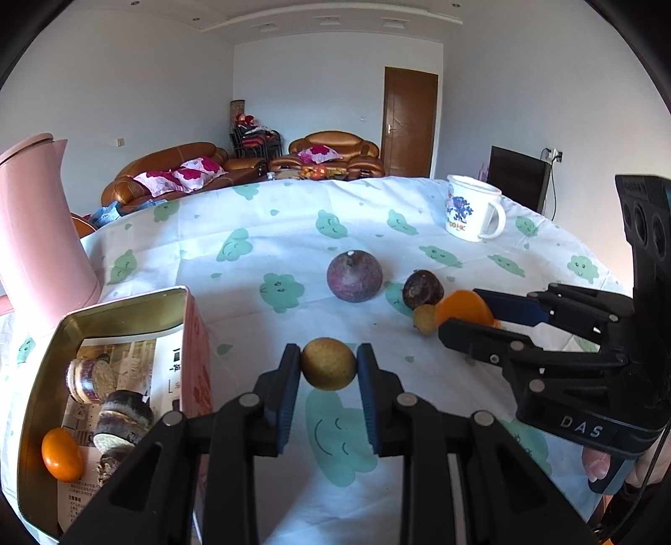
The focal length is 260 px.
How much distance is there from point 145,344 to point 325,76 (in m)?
4.523

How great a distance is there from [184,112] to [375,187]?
3.605 metres

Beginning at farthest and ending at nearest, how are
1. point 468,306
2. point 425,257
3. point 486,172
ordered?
point 486,172 > point 425,257 > point 468,306

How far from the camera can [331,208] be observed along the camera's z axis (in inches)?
15.69

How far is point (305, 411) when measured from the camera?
15.2 cm

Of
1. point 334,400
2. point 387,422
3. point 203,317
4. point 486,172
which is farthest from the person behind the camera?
point 486,172

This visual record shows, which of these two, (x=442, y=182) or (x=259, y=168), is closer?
(x=442, y=182)

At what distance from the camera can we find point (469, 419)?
66mm

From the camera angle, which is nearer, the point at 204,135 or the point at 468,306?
the point at 468,306

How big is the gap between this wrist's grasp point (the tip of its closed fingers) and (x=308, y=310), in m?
0.105

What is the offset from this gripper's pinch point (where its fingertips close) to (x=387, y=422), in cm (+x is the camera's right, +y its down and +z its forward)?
(1.9, 0.8, -5.9)

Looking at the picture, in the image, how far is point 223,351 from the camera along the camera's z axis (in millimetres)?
191

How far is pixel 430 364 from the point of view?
0.184m

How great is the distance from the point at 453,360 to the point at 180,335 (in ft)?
0.762

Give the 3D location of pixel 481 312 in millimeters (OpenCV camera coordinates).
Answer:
(92, 15, 134)

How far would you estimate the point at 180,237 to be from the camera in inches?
12.52

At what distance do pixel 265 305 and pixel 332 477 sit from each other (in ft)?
0.538

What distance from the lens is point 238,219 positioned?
35.3 centimetres

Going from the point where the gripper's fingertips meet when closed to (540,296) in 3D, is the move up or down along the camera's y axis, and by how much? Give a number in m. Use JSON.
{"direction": "up", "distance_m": 0.029}

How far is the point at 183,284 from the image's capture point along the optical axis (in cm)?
26.1

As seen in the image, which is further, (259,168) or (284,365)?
(259,168)

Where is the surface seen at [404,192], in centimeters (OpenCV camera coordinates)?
(14.2, -17.5, 44.0)

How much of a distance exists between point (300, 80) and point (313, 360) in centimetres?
460.8

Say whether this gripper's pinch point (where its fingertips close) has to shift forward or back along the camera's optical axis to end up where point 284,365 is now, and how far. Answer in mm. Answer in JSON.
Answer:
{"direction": "back", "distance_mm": 31}

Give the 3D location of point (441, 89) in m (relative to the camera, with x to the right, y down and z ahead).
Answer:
(1.850, -3.219, 2.946)

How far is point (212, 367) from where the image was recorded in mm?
178

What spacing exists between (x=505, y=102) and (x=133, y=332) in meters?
2.911
